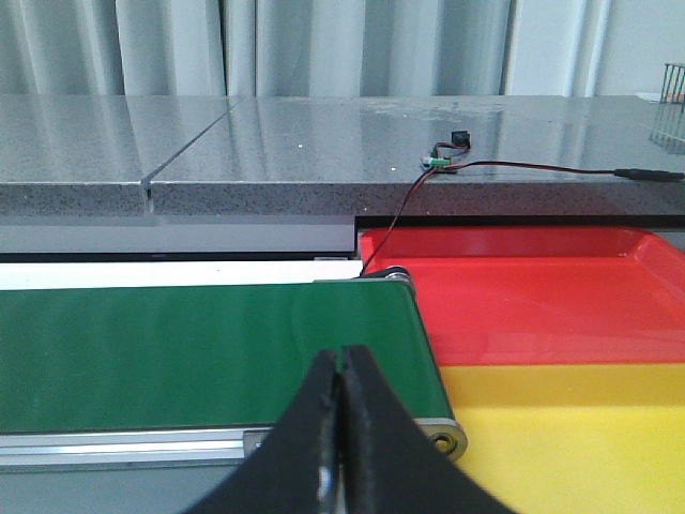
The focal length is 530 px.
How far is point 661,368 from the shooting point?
37.2cm

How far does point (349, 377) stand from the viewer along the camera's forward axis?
9.7 centimetres

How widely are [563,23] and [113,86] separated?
99.4cm

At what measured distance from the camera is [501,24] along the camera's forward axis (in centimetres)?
113.4

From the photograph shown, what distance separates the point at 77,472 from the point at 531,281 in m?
0.439

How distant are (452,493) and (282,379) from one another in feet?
0.817

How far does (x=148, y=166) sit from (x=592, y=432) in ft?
1.669

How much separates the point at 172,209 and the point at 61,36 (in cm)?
87.6

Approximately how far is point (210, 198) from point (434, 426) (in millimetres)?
371

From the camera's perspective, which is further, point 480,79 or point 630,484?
point 480,79

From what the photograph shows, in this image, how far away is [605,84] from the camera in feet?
3.806

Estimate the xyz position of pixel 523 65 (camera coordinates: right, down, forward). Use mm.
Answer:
(401, -387, 1151)

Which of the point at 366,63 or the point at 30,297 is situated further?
the point at 366,63

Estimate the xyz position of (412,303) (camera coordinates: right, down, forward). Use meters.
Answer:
(0.053, 0.043, 0.379)

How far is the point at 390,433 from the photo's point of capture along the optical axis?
0.079m

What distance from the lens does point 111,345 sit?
0.335 m

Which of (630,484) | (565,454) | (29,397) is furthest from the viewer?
(565,454)

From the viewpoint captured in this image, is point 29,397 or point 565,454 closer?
point 29,397

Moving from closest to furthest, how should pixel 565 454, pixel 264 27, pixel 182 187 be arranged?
pixel 565 454, pixel 182 187, pixel 264 27

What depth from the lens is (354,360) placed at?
0.105 m

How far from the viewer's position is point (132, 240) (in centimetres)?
58.9

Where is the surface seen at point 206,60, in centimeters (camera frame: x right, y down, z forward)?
(-29.0, -40.0, 115.5)

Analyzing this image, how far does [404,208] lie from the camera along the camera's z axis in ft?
1.849
